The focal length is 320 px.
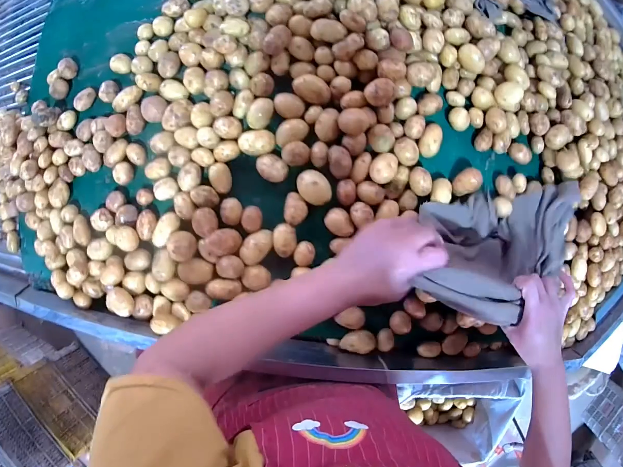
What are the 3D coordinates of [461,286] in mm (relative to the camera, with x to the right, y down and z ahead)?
(182, 62, 347)

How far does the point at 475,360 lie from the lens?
47.4 cm

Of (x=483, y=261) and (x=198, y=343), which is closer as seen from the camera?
(x=198, y=343)

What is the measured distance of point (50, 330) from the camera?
149.0 centimetres

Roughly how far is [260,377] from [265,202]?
28.8 cm

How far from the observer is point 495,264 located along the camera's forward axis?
1.503ft

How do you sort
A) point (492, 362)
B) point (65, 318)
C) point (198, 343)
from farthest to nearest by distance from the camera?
point (492, 362) → point (65, 318) → point (198, 343)

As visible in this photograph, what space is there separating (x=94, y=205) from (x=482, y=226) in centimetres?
66.7

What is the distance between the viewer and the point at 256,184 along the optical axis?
0.497 m

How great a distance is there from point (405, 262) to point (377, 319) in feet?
0.611

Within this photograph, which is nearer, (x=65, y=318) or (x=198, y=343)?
(x=198, y=343)

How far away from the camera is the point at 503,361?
0.476m

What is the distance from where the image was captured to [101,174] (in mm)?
466

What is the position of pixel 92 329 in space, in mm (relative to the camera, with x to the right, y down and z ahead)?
(-360, 163, 418)

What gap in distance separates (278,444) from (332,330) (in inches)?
11.42

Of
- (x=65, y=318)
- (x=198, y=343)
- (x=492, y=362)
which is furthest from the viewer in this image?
(x=492, y=362)

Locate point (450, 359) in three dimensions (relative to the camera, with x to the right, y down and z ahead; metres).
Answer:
(0.241, 0.209, 0.471)

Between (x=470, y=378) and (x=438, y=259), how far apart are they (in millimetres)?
269

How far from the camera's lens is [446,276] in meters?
0.341

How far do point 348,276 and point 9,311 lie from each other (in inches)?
109.15

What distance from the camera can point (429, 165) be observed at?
1.559 ft

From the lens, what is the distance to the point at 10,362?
115.7 cm
